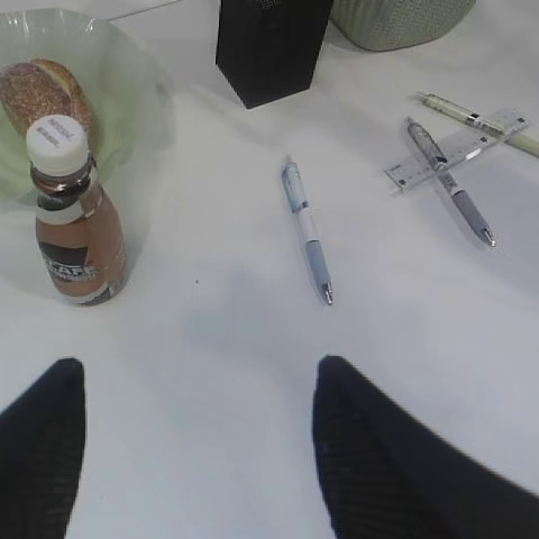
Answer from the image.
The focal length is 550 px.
A speaker who always confuses left and right asks for 'the left one' of the blue pen at <307, 227> and the coffee bottle at <76, 222> in this picture. Which do they actually want, the blue pen at <307, 227> or the coffee bottle at <76, 222>?
A) the coffee bottle B) the blue pen
Answer: B)
If things can only be pushed rightward in the camera's view, which of the coffee bottle at <76, 222> or the blue pen at <307, 227> should be pushed to widen the gap between them?
A) the blue pen B) the coffee bottle
Answer: A)
